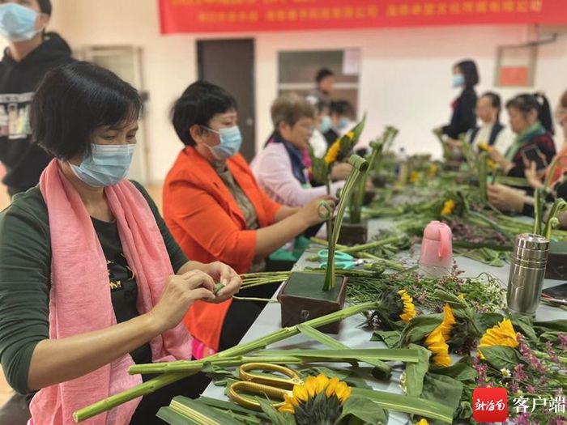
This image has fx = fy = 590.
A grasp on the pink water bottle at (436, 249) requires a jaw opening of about 0.072 meters.
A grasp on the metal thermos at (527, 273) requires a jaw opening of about 0.067 meters.
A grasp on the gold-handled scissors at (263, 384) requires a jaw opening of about 0.078 meters.
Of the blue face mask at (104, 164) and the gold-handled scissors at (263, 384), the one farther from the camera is the blue face mask.
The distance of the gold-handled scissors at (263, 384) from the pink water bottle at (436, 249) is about 0.596 meters.
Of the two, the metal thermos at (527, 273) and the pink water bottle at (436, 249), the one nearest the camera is the metal thermos.
